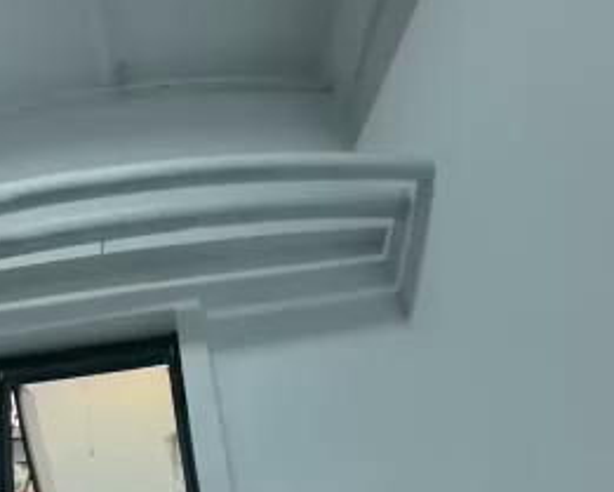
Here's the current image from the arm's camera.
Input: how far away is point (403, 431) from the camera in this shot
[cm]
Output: 134cm.
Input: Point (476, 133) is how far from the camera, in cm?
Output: 124cm.
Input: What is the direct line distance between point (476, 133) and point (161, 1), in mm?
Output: 1695mm.
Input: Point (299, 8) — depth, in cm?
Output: 206cm.
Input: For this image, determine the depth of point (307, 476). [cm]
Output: 113cm.
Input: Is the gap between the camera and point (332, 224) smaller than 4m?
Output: Yes.
